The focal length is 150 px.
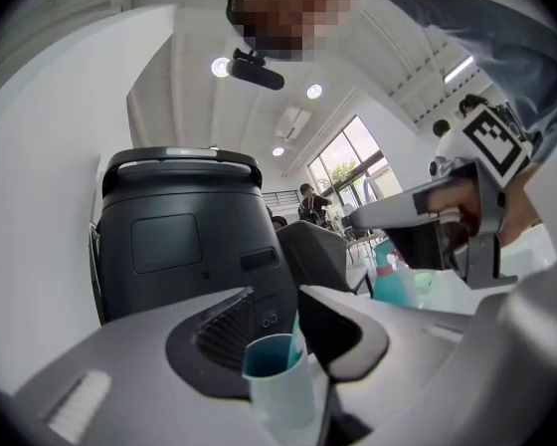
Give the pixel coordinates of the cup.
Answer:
(282, 380)

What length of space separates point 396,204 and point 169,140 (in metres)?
7.071

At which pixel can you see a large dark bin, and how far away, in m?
(188, 231), 0.314 m

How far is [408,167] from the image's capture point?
3.164m

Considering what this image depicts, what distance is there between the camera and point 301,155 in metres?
6.193

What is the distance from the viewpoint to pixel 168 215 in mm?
302

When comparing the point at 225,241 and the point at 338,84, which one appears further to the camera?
the point at 338,84

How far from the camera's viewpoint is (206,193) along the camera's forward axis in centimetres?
37.4

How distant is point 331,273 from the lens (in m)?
0.652

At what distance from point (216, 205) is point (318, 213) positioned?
5.670ft

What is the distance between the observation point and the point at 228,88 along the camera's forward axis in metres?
3.583

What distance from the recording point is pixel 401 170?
11.003 feet

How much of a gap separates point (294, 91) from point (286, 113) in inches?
33.58

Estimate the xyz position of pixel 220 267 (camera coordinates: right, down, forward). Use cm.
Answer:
(-13.3, 10.3, 32.6)

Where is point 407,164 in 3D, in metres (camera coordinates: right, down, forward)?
(3.476, -1.520, 3.168)

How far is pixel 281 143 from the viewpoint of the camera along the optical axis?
20.496 ft

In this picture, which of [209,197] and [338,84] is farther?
[338,84]

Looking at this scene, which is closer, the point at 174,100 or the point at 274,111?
the point at 174,100

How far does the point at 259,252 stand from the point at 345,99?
5839 millimetres
